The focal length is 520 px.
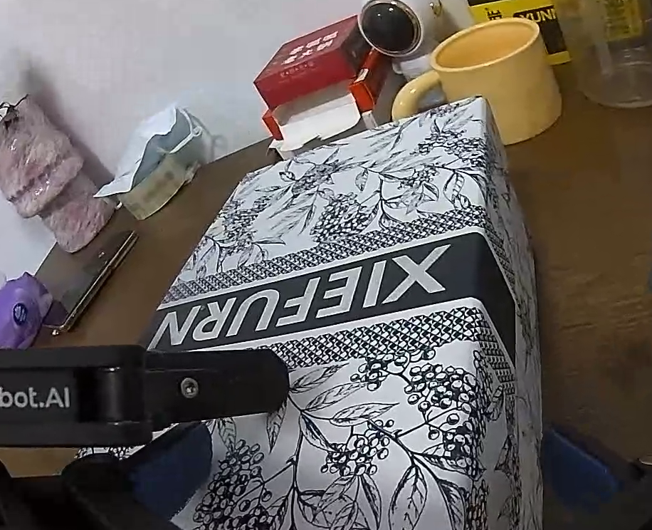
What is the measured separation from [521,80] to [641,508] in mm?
356

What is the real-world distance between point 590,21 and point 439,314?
30.8cm

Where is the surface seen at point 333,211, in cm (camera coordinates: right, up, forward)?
(0.3, 2.1, 21.0)

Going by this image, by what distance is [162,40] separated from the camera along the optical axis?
2.072 feet

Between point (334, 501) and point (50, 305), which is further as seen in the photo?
point (50, 305)

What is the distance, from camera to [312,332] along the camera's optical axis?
0.526 ft

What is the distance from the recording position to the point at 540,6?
15.99 inches

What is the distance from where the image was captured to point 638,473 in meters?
0.078

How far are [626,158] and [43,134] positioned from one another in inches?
28.90

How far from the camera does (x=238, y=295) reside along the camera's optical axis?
7.72 inches

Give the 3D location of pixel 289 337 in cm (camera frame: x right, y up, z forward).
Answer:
(-1.2, -2.2, 16.4)

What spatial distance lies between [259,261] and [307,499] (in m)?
0.110

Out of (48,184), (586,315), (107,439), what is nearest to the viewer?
(107,439)

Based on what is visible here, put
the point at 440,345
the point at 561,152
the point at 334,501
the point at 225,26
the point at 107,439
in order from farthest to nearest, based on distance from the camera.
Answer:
the point at 225,26 > the point at 561,152 > the point at 440,345 > the point at 334,501 > the point at 107,439

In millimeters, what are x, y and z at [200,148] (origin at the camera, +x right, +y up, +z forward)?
(-168, 155, 680)

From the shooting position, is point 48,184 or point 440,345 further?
point 48,184

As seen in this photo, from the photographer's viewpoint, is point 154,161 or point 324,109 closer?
point 324,109

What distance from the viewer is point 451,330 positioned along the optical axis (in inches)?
5.34

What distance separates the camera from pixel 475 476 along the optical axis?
10.5 cm

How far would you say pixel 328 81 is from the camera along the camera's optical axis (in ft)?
1.583

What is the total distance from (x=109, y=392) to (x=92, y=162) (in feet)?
2.661

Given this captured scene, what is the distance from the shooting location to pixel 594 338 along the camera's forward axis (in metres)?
0.227

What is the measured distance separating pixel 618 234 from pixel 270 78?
1.186ft
